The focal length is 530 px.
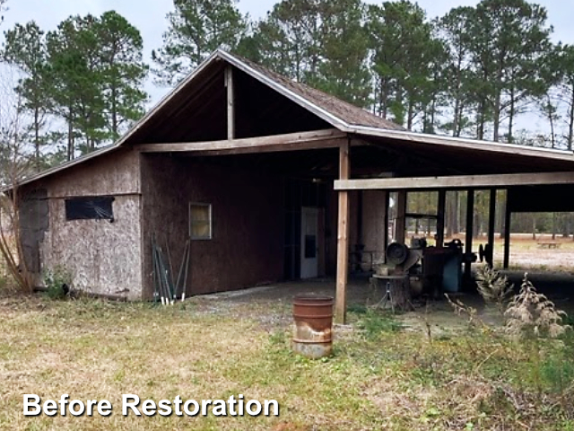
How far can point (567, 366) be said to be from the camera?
3.94 m

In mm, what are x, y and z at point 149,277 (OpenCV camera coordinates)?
(-2235, 1012, 8648)

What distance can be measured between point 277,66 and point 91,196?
12.1 metres

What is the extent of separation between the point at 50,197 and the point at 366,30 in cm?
1357

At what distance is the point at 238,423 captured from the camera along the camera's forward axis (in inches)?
147

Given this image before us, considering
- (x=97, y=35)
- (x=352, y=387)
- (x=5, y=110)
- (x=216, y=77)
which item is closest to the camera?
(x=352, y=387)

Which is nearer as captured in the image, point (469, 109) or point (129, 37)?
point (129, 37)

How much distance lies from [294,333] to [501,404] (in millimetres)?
2093

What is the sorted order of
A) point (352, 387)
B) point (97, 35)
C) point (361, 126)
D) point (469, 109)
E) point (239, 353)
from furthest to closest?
point (469, 109)
point (97, 35)
point (361, 126)
point (239, 353)
point (352, 387)

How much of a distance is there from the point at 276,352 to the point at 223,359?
1.80ft

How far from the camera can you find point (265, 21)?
1948 cm

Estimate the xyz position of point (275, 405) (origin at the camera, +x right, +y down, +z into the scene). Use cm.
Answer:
(-8, 143, 402)

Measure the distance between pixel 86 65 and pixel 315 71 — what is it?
7.79 m

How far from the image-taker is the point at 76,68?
1686 centimetres

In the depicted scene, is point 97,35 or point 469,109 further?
point 469,109

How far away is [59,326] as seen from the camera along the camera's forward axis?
6.83 meters

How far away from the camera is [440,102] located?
71.8 ft

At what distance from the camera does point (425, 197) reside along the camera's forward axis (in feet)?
106

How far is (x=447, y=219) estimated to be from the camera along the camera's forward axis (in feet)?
117

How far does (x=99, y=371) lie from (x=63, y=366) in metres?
0.41

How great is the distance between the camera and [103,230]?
8.93m

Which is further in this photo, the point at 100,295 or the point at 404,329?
the point at 100,295

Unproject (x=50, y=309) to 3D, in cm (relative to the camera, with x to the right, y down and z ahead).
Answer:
(-356, 141, 803)
